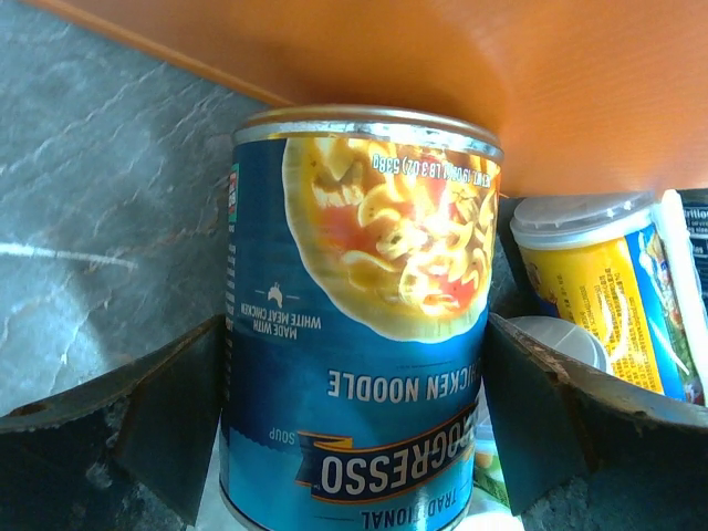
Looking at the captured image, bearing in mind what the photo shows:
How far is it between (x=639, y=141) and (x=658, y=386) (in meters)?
0.127

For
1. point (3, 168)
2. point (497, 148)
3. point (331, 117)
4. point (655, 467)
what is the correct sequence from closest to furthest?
point (655, 467) < point (331, 117) < point (497, 148) < point (3, 168)

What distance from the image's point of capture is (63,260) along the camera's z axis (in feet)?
0.471

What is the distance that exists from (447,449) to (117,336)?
119 mm

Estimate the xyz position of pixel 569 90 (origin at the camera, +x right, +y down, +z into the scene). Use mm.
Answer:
(46, -39, 95)

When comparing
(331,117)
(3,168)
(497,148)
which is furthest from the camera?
(3,168)

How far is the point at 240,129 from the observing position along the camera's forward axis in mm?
107

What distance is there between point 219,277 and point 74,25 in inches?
3.70

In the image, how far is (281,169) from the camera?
9.6cm

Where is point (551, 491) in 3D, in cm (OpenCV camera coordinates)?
(4.0, 4.8, 9.0)

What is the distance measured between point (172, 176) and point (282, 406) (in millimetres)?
98

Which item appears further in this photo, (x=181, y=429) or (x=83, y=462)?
(x=181, y=429)

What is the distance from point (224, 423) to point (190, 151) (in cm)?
9.5

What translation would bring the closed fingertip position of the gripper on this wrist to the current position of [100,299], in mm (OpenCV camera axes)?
(-88, -7, 0)

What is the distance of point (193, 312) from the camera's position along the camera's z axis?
162 millimetres

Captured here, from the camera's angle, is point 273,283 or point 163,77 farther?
point 163,77

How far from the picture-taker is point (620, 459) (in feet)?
0.215

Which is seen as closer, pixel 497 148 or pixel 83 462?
pixel 83 462

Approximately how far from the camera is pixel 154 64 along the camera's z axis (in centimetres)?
14.8

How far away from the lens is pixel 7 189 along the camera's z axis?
0.135 meters

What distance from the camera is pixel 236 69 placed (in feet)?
0.453

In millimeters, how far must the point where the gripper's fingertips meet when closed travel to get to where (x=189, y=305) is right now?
63

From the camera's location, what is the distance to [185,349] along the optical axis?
110 millimetres

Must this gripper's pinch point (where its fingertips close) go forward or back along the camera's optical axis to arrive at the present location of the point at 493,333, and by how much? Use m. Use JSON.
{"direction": "back", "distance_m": 0.022}

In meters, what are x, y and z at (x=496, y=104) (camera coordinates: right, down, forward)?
(0.035, -0.041, 0.111)

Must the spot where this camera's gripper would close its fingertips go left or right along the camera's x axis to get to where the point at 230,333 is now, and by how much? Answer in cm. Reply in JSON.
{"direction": "left", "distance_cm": 3.3}

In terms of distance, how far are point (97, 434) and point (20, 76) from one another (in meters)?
0.124
